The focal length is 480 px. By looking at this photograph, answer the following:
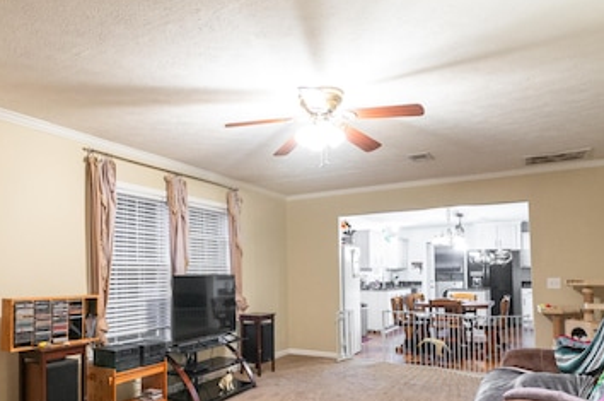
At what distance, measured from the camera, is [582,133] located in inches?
190

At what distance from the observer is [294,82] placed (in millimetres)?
3184

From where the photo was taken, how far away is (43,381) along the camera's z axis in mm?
2852

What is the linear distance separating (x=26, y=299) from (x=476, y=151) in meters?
4.33

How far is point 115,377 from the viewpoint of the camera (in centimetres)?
345

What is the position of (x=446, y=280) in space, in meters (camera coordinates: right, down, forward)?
(3.18, 1.91, 11.64)

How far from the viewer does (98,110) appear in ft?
11.2

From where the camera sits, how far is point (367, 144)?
3.51m

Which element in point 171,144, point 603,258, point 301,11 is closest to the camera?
point 301,11

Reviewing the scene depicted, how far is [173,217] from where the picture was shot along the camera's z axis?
192 inches

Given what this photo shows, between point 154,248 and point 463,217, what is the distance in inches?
299

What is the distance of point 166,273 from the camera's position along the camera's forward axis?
16.0 ft

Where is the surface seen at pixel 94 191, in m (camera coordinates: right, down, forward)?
(-1.81, -0.08, 3.93)

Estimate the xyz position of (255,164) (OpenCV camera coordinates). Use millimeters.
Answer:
(-553, -377, 5309)

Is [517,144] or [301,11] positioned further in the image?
[517,144]

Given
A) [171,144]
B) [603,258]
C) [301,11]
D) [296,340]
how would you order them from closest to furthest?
[301,11] → [171,144] → [603,258] → [296,340]

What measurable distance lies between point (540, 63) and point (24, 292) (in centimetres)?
375

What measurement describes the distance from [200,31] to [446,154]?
342 centimetres

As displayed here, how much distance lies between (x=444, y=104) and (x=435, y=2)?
4.78 feet

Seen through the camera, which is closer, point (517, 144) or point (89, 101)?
point (89, 101)

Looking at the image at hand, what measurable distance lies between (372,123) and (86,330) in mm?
2839

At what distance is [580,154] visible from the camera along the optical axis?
5.58 m

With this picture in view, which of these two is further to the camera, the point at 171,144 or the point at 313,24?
the point at 171,144
